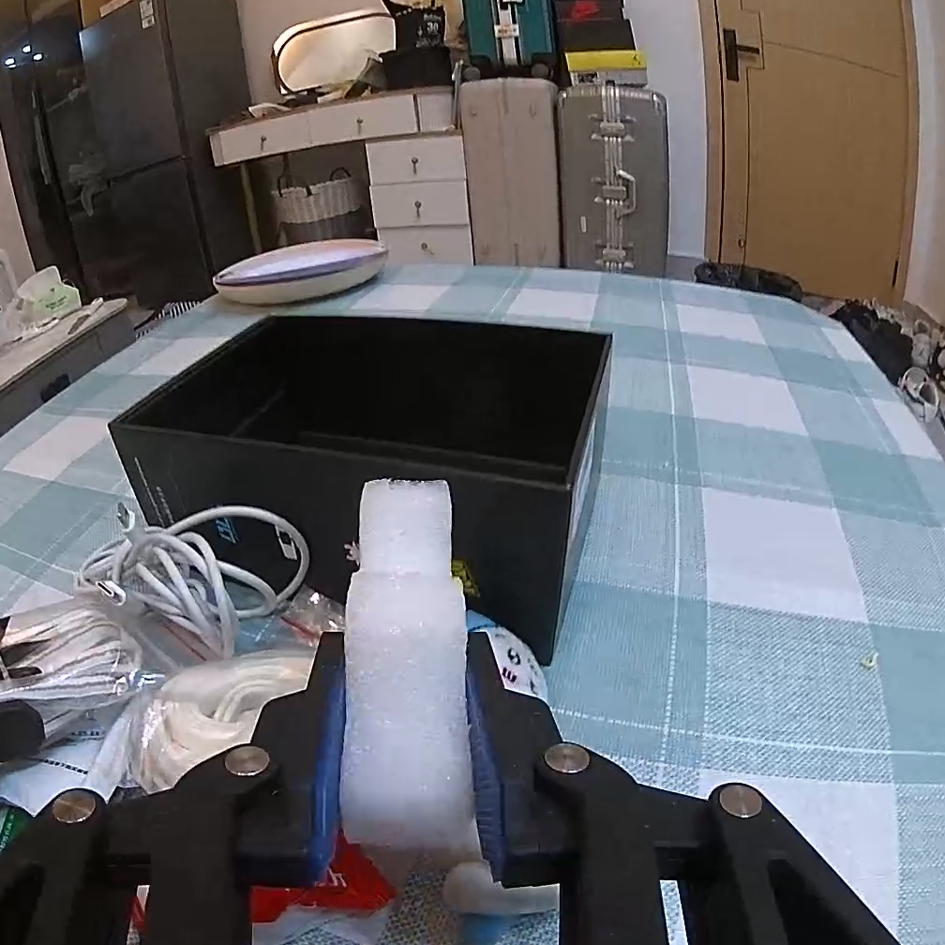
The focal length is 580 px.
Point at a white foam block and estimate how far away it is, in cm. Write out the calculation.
Pixel: (403, 515)
Opposite edges: (360, 526), (451, 528)
Size in pixels = √((451 − 360)² + (528 − 526)²) = 91 px
Actual size ≈ 2.2 cm
Depth = focal length × actual size / size in pixels = 580 × 2.2 / 91 = 14.0 cm
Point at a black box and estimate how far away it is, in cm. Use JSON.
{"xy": [293, 413], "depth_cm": 31.5}
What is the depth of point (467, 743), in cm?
9.9
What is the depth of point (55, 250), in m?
2.445
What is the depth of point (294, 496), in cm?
18.5
